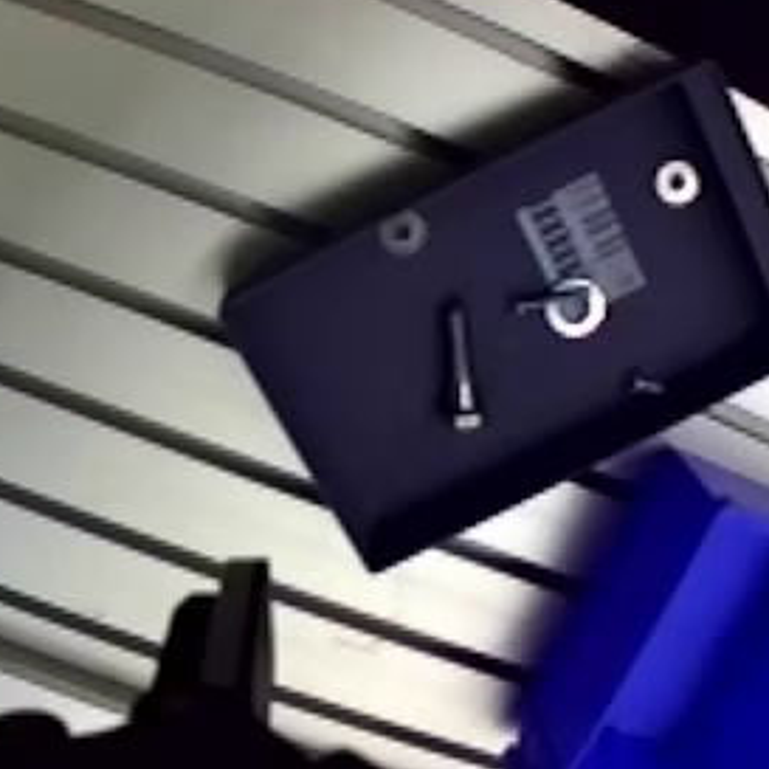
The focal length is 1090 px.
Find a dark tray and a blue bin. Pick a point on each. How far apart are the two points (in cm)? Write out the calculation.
Dark tray: pixel (336, 322), depth ≈ 42.2 cm
Blue bin: pixel (666, 708), depth ≈ 50.0 cm
Offset across the image ≈ 23.6 cm
Depth offset = 50.0 - 42.2 = 7.8 cm
Total distance = √(offset across the image² + depth offset²) = √(23.6² + 7.8²) = 24.9 cm
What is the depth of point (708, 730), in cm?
48.5
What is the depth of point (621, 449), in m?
0.420
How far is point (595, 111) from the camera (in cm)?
37.4
